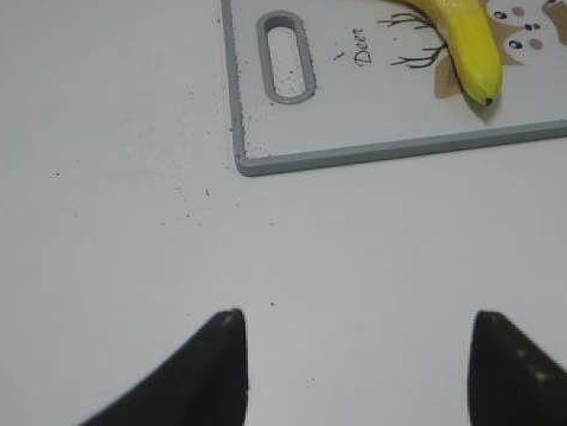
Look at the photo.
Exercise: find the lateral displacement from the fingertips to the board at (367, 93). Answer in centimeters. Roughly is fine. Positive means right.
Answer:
+1
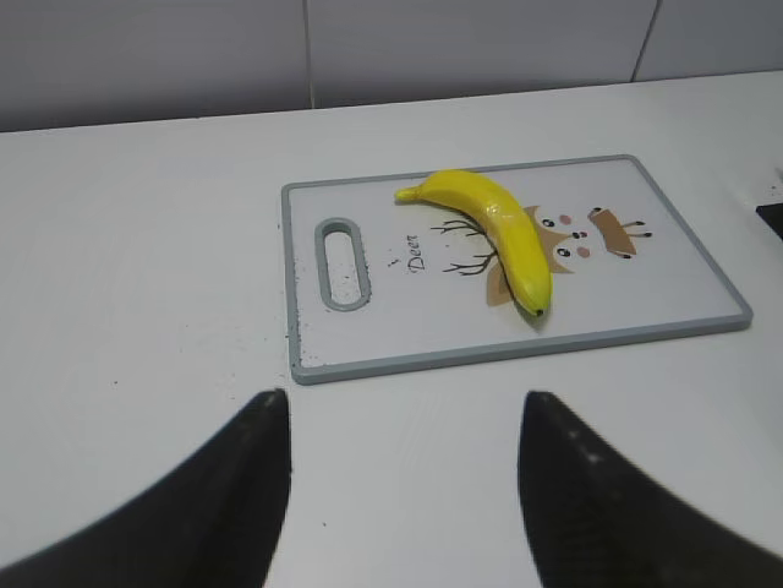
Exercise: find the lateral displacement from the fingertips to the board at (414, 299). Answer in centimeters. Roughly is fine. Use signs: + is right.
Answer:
+1
